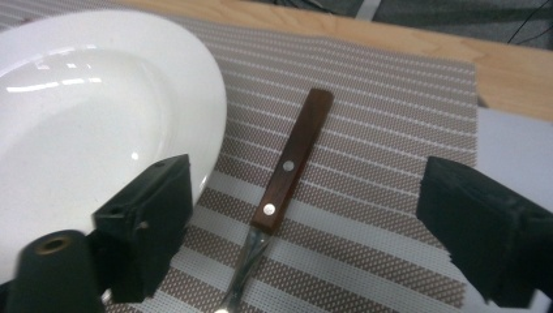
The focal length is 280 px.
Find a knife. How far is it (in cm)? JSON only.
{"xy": [265, 222], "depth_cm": 14.3}
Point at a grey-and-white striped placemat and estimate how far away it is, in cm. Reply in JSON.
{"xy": [356, 260], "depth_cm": 13.7}
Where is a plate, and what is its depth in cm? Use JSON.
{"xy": [114, 99], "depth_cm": 19.2}
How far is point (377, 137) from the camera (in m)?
0.173
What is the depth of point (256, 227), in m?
0.145
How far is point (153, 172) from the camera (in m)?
0.079
